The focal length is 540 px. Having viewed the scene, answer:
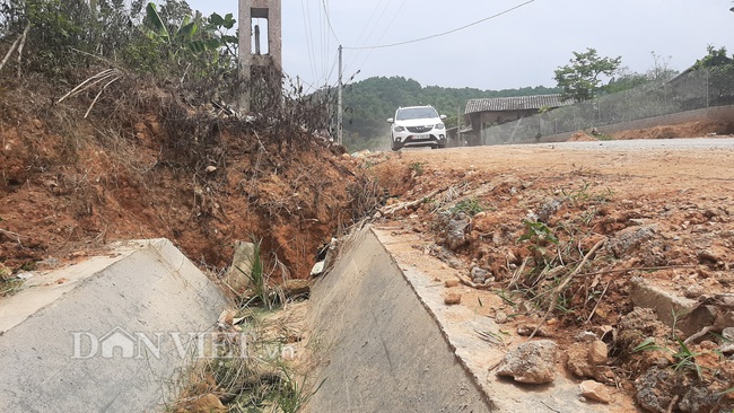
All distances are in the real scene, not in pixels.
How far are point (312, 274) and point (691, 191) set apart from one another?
4.23 metres

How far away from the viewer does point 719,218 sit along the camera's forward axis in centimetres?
299

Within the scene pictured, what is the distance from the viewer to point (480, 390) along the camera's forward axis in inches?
82.4

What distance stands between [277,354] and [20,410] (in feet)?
6.56

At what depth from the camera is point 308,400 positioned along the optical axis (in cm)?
379

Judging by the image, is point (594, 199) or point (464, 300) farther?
point (594, 199)

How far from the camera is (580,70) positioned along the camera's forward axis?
1350 inches

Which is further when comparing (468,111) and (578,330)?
(468,111)

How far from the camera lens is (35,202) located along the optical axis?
507 centimetres

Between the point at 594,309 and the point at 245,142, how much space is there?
5.83 meters

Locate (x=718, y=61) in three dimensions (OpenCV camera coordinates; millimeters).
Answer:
(12729, -5251, 19391)

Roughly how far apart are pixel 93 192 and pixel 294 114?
2974 millimetres

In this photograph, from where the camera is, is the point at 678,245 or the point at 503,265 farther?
the point at 503,265

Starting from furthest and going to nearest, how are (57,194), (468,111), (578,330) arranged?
(468,111), (57,194), (578,330)

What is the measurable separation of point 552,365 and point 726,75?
17481mm

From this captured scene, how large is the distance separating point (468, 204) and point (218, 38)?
1655cm

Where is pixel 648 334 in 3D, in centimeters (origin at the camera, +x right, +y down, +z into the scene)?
(116, 53, 221)

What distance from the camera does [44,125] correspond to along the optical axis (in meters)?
5.70

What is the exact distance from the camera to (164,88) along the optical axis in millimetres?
7207

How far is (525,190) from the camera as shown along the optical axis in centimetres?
477

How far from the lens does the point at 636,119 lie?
20.4 metres

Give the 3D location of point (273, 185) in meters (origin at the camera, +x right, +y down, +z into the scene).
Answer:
(-1.25, -0.28, 7.20)

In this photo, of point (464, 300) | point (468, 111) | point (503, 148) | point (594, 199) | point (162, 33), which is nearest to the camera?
point (464, 300)
